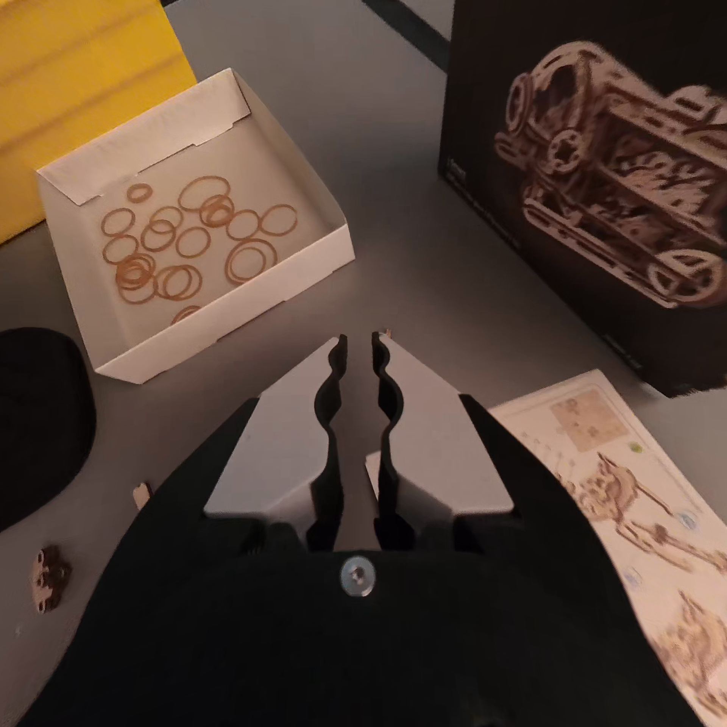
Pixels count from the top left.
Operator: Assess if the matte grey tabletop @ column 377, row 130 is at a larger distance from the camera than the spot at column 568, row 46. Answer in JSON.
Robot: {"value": true}
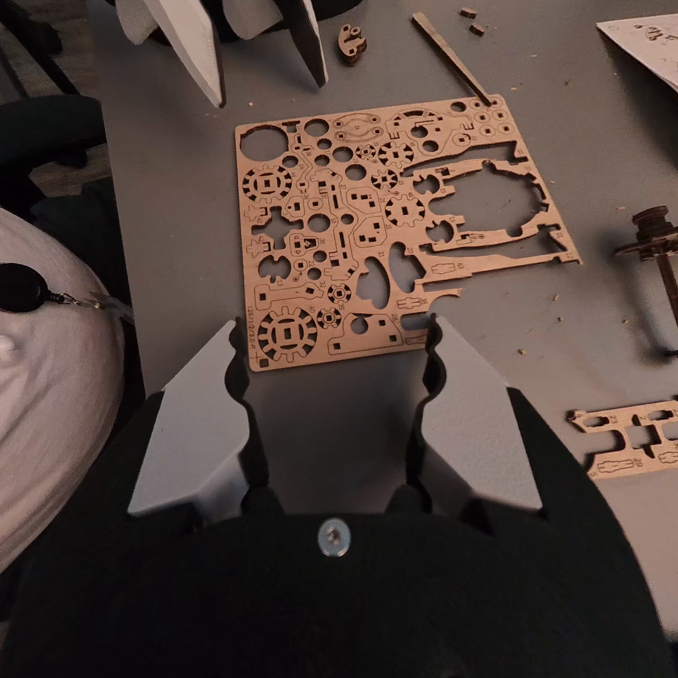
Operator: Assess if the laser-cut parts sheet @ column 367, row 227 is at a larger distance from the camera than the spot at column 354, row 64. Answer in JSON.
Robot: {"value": false}
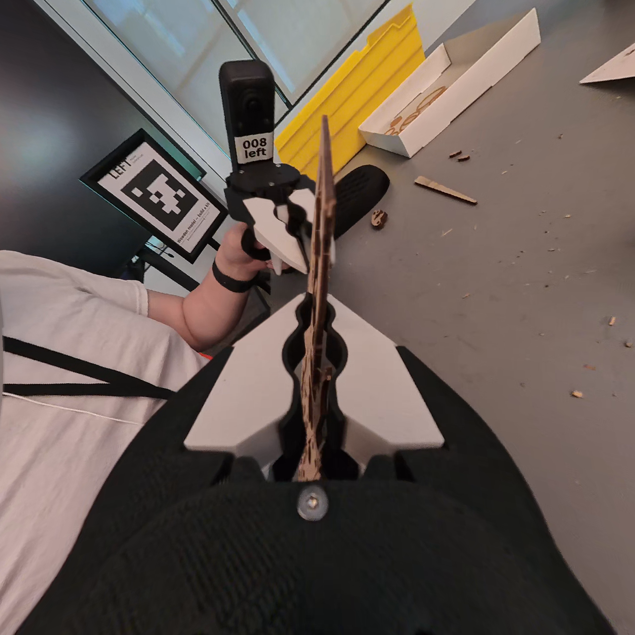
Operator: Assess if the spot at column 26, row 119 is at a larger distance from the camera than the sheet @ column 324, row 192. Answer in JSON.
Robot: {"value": true}
